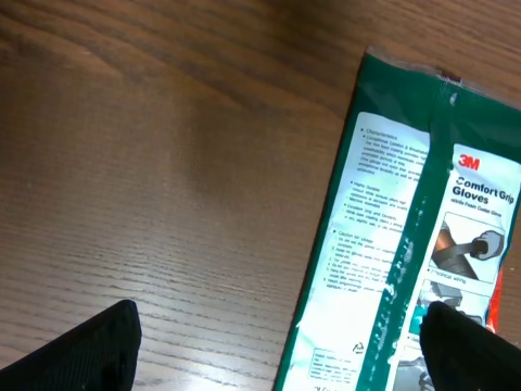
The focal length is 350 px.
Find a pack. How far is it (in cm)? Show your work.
Pixel: (411, 246)
Opposite edges: (320, 219), (499, 267)
Span in the image = sqrt((499 - 320)^2 + (267 - 219)^2) = 185 px
Physical span ≈ 13.1 cm
Depth = focal length * physical span / span in the image = 350 * 13.1 / 185 = 24.8 cm
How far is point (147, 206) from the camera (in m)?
0.22
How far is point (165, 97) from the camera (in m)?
0.22
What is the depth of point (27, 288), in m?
0.21
